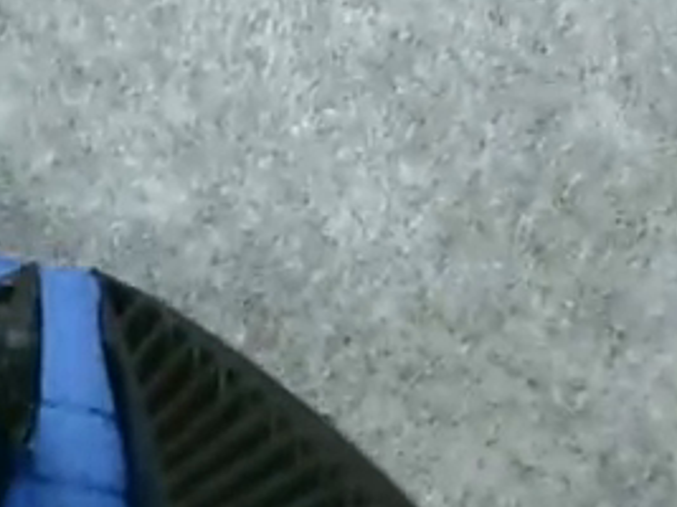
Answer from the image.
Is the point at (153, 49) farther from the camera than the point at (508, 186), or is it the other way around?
My answer is the point at (508, 186).
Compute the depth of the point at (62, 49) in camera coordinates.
The point at (62, 49) sits about 151 millimeters away.
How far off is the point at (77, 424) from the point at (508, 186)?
Roughly 85 millimeters in a straight line.
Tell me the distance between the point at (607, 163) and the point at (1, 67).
98 millimeters or so.
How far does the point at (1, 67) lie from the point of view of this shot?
That's 148 millimeters.
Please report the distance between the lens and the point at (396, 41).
The depth is 174 millimeters.
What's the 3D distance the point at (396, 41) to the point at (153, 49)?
Around 38 millimeters, point to point.
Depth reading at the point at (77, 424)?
Its depth is about 127 millimeters.
